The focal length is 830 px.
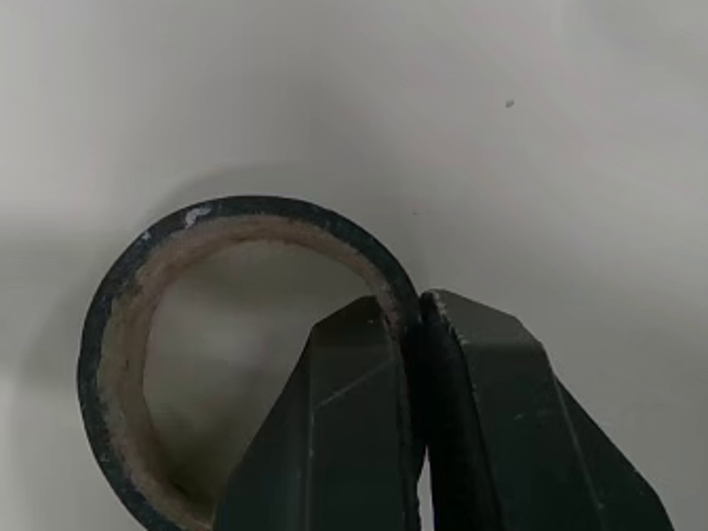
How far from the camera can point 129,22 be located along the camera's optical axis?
0.331 feet

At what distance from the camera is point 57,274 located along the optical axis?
0.099 meters

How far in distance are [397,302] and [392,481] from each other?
3.7cm

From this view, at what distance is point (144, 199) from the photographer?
9.9cm

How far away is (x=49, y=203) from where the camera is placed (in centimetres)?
9.9

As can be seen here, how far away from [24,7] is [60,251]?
0.031 m

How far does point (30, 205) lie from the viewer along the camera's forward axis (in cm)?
10.0

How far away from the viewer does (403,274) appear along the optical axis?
0.323 feet

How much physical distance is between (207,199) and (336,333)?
25 mm

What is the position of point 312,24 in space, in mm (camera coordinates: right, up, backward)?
(-5, 30, -101)

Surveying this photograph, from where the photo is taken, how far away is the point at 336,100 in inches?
3.96

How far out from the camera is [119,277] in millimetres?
96

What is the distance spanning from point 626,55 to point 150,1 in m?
0.059

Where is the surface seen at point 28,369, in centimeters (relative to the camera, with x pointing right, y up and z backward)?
(-3.9, -1.2, -9.8)

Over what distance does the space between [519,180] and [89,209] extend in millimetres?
52

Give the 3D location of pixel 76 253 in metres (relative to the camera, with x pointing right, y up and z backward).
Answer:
(-0.033, 0.001, -0.099)

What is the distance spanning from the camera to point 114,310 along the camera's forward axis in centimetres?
9.5
